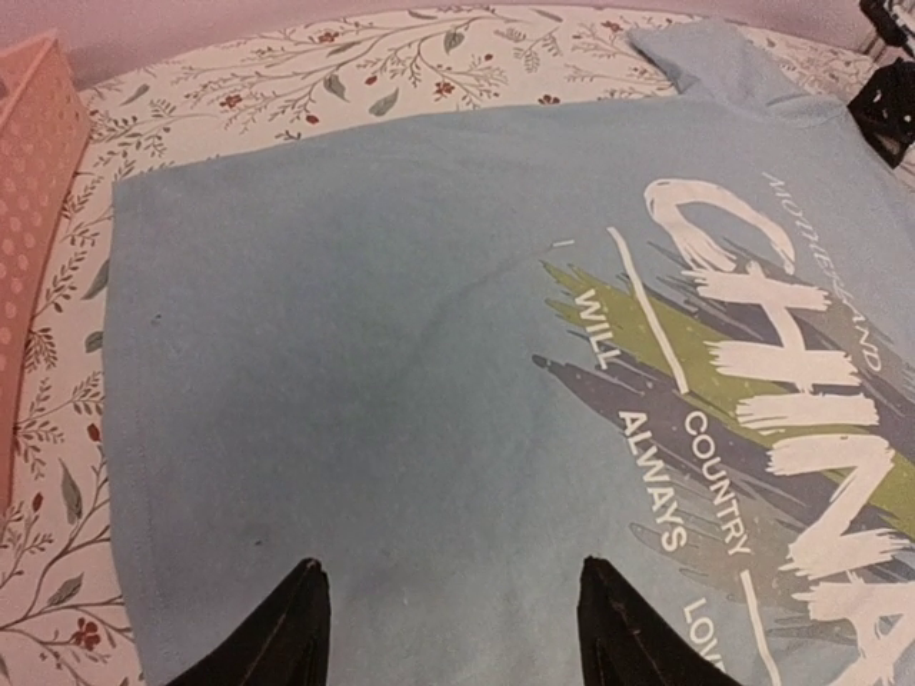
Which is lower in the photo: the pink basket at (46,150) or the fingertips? The fingertips.
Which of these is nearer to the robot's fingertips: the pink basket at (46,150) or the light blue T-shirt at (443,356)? The light blue T-shirt.
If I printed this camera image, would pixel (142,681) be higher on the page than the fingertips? No.
